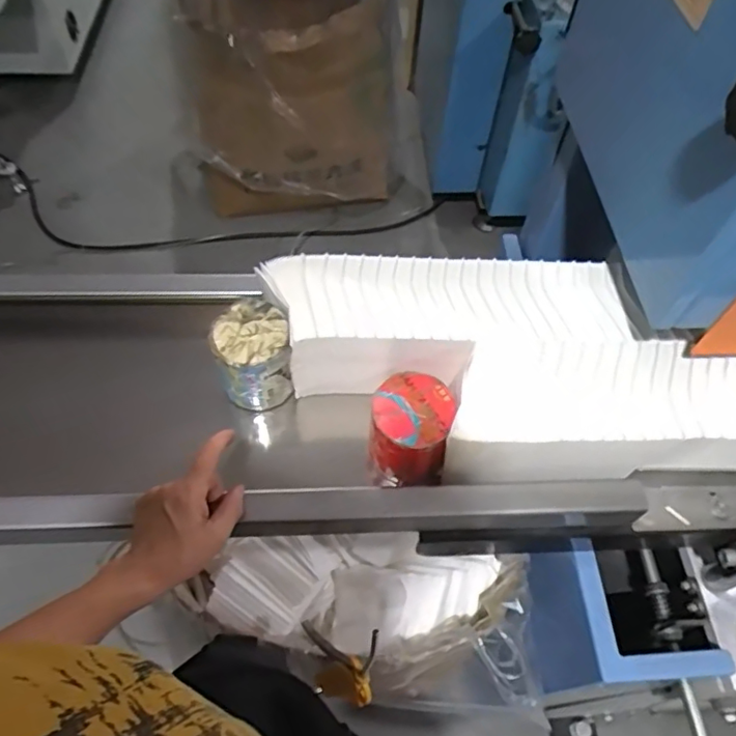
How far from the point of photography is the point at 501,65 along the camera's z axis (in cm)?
166.2

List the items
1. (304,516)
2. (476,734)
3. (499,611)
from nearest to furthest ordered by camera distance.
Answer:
(304,516) < (499,611) < (476,734)

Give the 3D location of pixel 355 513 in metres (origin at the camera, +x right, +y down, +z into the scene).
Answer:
(-0.012, 0.139, 0.563)

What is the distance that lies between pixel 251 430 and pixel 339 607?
1.135 feet

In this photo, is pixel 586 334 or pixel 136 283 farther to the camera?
pixel 136 283

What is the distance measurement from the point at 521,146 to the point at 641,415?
4.297ft

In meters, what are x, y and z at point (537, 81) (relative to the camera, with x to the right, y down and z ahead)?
(0.435, -0.736, 1.511)

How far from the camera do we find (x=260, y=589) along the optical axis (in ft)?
2.707

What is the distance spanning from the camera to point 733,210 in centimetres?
42.6

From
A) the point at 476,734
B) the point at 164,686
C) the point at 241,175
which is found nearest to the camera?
the point at 164,686

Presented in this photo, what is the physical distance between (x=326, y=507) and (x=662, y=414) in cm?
33.3

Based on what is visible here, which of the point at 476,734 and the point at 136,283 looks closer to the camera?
the point at 136,283

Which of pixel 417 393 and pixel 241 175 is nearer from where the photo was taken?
pixel 417 393

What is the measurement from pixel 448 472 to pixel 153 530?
279 mm

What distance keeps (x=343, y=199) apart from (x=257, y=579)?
1.499 metres

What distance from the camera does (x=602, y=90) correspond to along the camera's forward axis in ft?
2.303

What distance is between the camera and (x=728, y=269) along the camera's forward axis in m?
0.476

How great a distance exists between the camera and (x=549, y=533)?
62.2 cm

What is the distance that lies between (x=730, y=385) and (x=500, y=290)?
0.245 metres

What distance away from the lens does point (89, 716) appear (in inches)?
10.45

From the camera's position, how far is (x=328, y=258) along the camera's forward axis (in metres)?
0.644

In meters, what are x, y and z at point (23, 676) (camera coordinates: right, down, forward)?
(-0.156, 0.140, 0.267)

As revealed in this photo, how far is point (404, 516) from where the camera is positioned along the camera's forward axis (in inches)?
21.98
